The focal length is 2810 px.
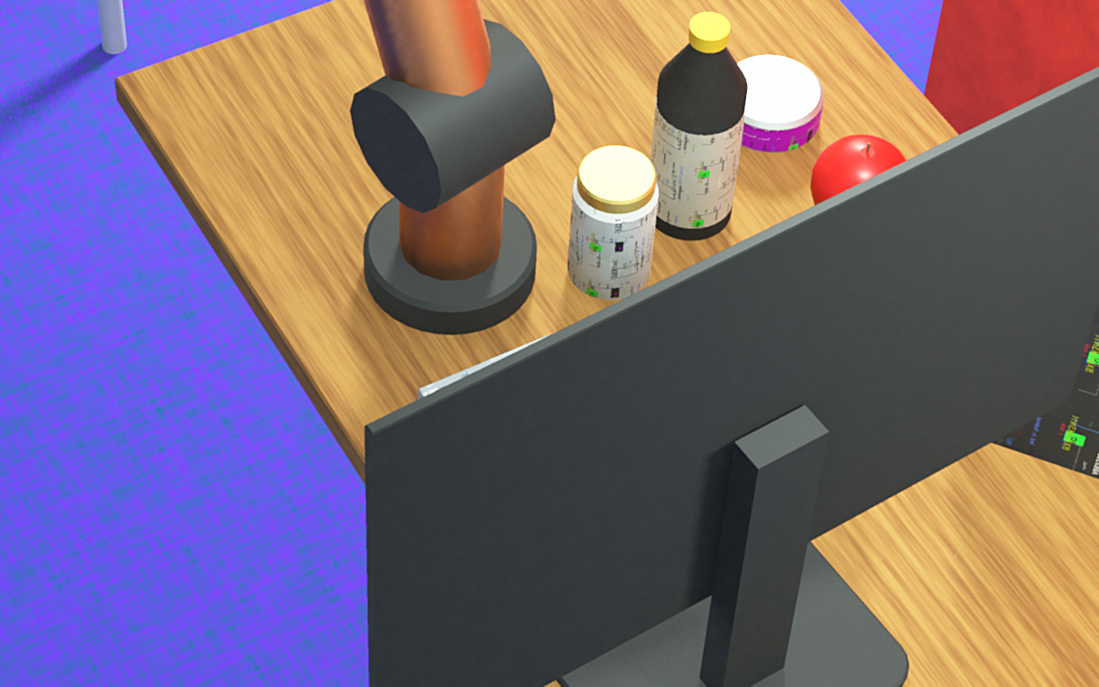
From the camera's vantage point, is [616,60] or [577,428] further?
[616,60]

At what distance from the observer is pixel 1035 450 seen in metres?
2.10

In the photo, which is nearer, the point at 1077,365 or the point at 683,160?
the point at 1077,365

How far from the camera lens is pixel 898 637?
199.6 cm

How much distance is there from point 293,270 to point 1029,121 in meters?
0.70

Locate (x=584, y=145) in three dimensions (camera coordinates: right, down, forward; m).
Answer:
(0.028, -0.161, 2.289)

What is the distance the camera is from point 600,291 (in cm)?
217.1

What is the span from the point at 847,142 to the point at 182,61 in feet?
1.83

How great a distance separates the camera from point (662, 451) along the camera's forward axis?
1706 millimetres

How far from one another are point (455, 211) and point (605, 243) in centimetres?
12.2

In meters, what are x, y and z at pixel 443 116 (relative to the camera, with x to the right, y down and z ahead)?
(-0.076, -0.162, 2.002)

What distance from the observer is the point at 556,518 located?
1.69 metres

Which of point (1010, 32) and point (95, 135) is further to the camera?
point (95, 135)

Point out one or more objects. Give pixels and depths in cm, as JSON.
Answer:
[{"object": "can", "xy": [780, 104], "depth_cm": 227.9}, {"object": "jar", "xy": [612, 222], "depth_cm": 210.9}]

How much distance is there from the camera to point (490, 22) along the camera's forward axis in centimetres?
205.9

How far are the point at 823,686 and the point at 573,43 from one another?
2.169ft

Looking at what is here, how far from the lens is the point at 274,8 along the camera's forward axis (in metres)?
3.30

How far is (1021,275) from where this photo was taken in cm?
182.2
